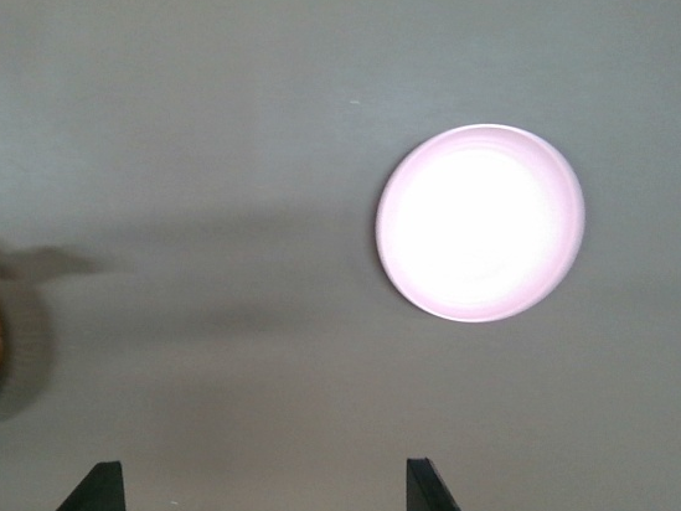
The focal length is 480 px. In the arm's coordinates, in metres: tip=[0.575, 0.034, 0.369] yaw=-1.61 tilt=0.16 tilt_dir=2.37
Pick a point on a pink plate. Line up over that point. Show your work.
Pink plate: pixel (480, 223)
Going straight down, the gripper lands at: (320, 268)
Error right in the picture ≈ 0.163 m
Error up in the picture ≈ 0.048 m
Picture right, in the arm's axes = (cos(yaw), sin(yaw)) = (cos(-1.61), sin(-1.61)) = (-0.039, -0.999)
Picture up, in the arm's axes = (-sin(yaw), cos(yaw)) = (0.999, -0.039)
Move = error right * picture right + error up * picture up = 0.163 * (-0.039, -0.999) + 0.048 * (0.999, -0.039) = (0.042, -0.165) m
Goal = tip + move = (0.575, 0.034) + (0.042, -0.165) = (0.617, -0.131) m
Length of the move = sqrt(0.042^2 + (-0.165)^2) = 0.170 m
Lined up to begin with (within 0.02 m)? 0.170 >= 0.02, so no
